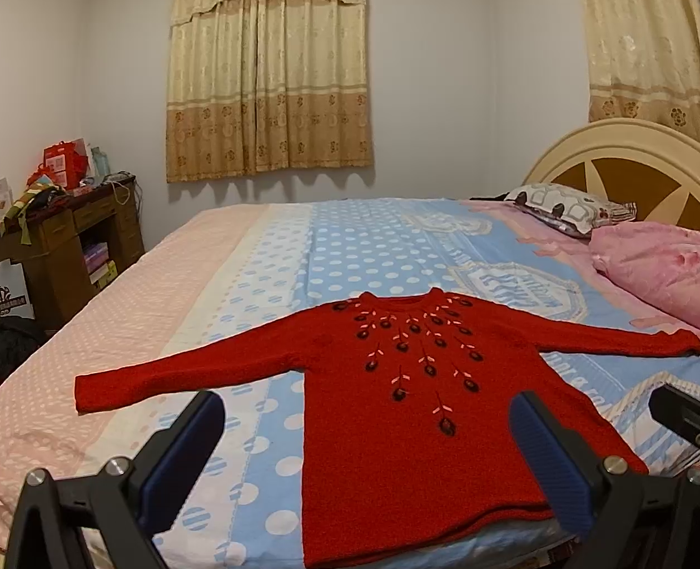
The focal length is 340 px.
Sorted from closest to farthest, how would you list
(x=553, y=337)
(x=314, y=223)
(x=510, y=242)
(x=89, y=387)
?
(x=89, y=387)
(x=553, y=337)
(x=510, y=242)
(x=314, y=223)

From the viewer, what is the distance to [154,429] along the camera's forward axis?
35.2 centimetres

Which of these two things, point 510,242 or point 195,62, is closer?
point 510,242

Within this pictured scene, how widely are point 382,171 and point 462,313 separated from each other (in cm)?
190.1

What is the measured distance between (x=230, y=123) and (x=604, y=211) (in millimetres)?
2202

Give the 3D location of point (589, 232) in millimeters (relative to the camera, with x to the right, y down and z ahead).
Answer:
(845, -193, 981)

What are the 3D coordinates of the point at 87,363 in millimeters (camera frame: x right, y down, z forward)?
(-471, 134, 461)

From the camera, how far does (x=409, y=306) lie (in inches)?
25.17

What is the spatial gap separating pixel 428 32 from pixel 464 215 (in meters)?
1.614

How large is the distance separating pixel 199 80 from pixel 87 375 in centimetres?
222.1

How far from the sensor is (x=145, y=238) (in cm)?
234.4

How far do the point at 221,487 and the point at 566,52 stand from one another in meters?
2.146

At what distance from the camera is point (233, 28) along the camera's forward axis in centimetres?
174.5

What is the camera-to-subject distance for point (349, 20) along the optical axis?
1801 millimetres

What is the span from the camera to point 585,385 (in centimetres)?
37.6

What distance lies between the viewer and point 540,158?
1616 millimetres

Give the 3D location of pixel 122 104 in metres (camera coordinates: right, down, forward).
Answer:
(-1.758, -1.387, 1.902)

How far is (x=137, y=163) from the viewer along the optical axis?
210.5 centimetres

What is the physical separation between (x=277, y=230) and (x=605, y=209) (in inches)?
48.00

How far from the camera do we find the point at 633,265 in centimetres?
64.4

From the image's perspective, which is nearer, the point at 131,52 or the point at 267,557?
the point at 267,557

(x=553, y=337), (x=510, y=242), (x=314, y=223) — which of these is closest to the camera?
(x=553, y=337)
